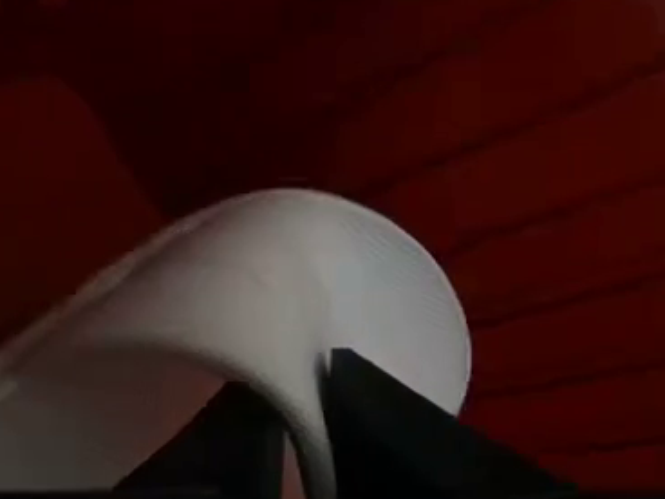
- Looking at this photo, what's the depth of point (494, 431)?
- Close to 249 millimetres.
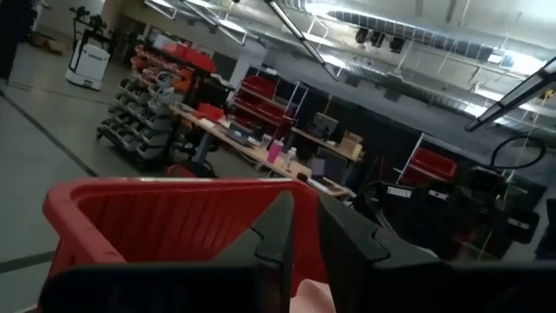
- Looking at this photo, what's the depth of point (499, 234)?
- Close to 528 millimetres.
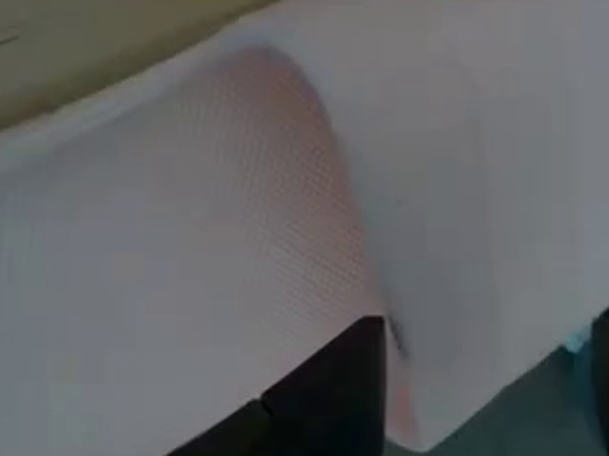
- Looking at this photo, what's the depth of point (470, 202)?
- Close to 128 millimetres.
